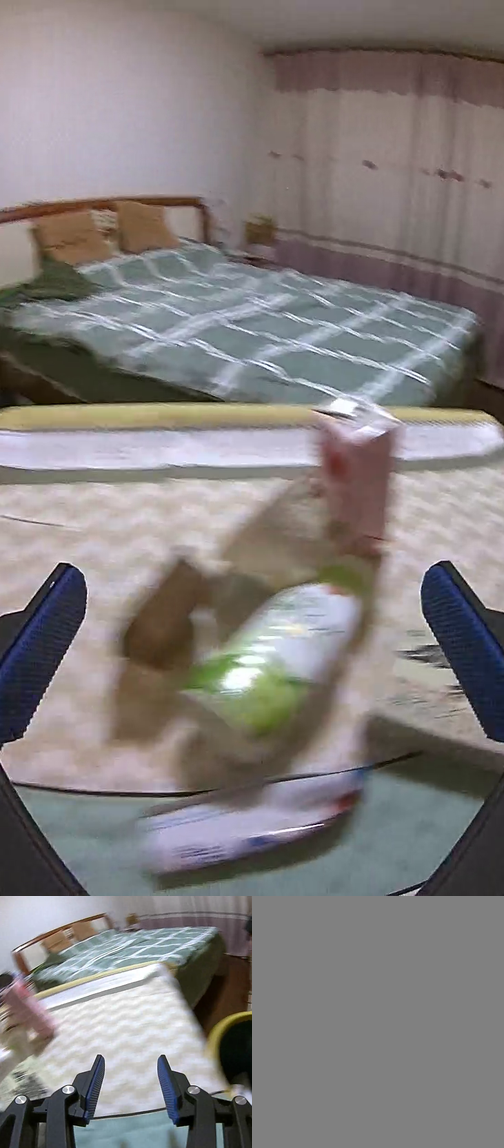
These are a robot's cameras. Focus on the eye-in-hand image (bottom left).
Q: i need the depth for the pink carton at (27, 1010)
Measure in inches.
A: 10.0 inches
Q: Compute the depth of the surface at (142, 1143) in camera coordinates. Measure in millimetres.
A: 125 millimetres
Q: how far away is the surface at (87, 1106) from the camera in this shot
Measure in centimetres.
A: 7.1 centimetres
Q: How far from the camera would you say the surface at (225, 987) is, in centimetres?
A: 159.6 centimetres
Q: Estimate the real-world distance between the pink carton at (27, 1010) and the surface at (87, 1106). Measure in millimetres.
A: 252 millimetres
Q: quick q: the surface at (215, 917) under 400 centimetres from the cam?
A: yep
